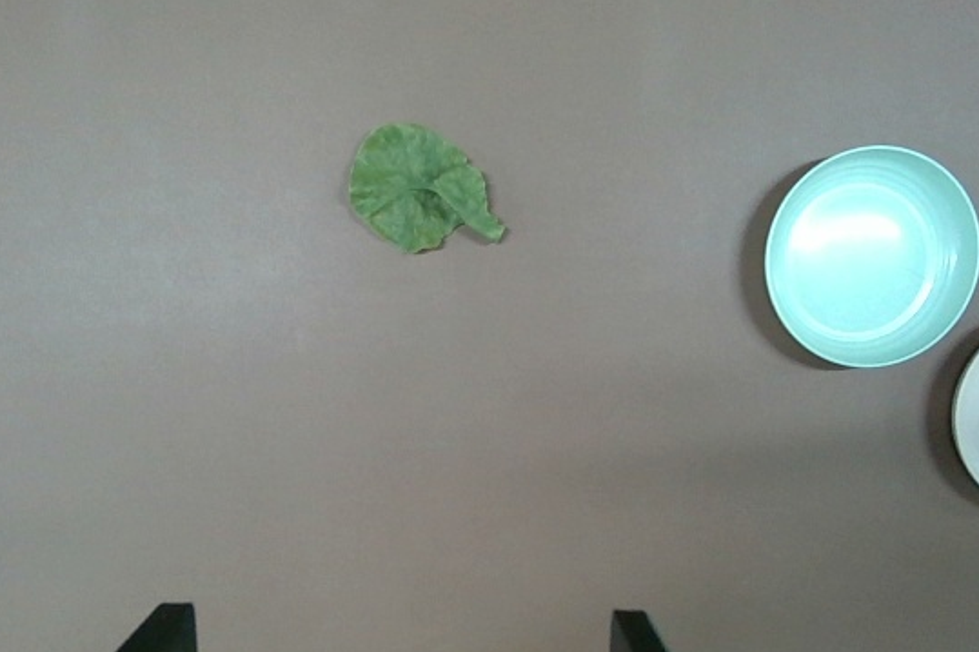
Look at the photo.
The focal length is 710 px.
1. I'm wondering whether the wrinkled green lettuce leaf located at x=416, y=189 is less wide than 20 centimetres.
yes
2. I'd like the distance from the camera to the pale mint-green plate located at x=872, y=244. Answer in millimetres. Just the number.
650
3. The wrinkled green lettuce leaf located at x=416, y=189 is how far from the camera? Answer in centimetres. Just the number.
63.5
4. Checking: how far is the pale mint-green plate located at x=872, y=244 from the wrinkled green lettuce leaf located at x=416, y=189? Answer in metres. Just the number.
0.426
